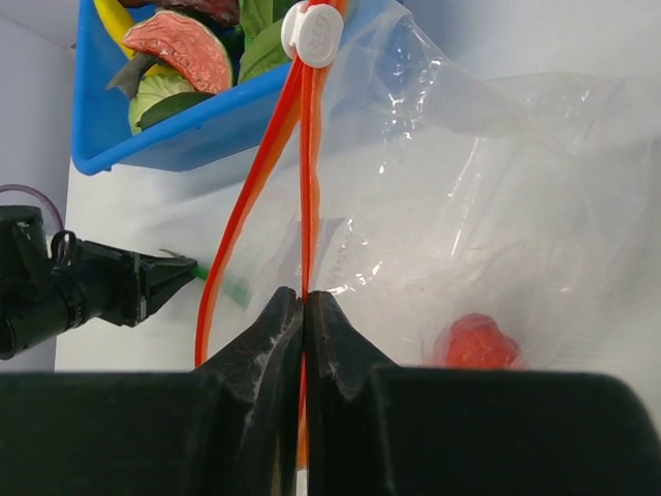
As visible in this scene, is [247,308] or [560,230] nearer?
[560,230]

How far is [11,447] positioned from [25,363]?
820mm

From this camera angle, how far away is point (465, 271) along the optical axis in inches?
14.35

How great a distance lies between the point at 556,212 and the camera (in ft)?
1.11

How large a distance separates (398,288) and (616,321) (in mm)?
159

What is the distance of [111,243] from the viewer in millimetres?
643

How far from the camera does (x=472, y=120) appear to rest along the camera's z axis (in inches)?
14.76

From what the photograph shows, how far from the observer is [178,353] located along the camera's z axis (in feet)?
1.75

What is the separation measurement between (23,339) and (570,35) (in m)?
0.49

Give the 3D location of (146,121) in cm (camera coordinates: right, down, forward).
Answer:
(-19.0, -13.0, 44.9)

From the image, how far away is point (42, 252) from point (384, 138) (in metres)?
0.31

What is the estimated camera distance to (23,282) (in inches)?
13.34

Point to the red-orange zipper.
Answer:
[305, 186]

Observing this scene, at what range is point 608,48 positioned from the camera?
0.33 meters

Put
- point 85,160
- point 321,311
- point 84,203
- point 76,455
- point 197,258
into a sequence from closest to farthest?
point 76,455, point 321,311, point 85,160, point 197,258, point 84,203

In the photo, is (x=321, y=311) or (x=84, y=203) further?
(x=84, y=203)

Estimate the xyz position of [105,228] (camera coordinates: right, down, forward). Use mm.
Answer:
(-339, -29, 655)

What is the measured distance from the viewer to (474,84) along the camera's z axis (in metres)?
0.38
